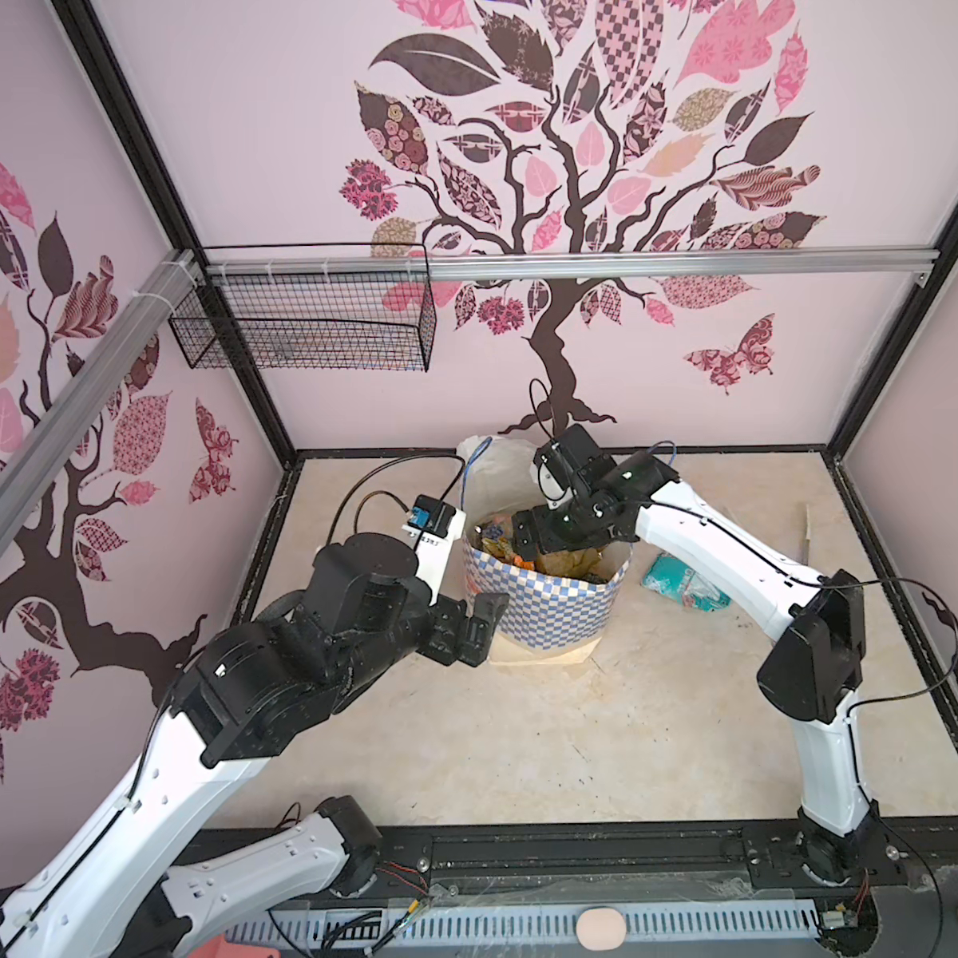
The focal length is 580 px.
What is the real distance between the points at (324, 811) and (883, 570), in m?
1.03
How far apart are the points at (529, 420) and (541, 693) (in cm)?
57.8
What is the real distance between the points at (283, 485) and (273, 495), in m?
0.03
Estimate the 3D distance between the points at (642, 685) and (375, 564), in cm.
62.3
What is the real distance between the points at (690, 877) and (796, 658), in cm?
42.3
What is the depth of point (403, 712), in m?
0.90
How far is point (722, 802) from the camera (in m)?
0.81
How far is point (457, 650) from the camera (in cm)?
53.5
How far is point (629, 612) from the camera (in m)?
0.99
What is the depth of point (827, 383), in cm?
118.0
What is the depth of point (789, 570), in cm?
53.5
